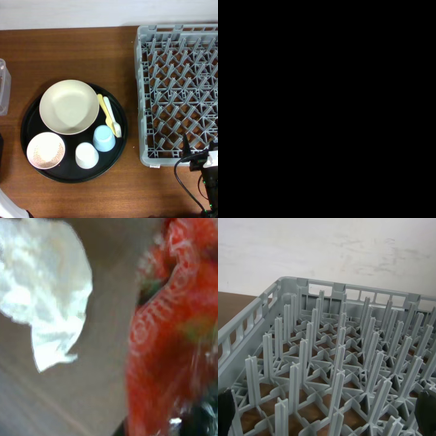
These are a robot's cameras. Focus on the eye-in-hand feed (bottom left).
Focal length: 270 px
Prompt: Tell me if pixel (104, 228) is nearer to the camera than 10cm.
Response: no

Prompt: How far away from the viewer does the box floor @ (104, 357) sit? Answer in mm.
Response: around 194mm

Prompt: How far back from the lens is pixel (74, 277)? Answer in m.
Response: around 0.18m

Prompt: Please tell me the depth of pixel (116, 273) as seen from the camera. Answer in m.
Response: around 0.20m

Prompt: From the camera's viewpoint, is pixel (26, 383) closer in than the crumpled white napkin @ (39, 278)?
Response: no

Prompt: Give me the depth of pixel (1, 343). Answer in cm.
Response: around 21cm

